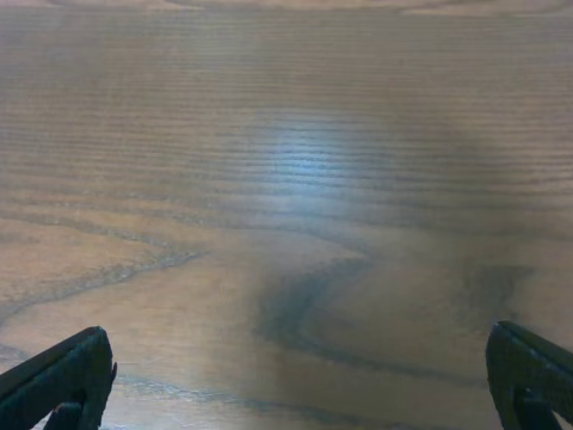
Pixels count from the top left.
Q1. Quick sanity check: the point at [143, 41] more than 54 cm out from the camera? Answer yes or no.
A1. No

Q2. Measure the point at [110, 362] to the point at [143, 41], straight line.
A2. 22.6 cm

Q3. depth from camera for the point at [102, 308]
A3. 18.1 cm

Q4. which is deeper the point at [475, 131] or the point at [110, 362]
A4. The point at [475, 131]

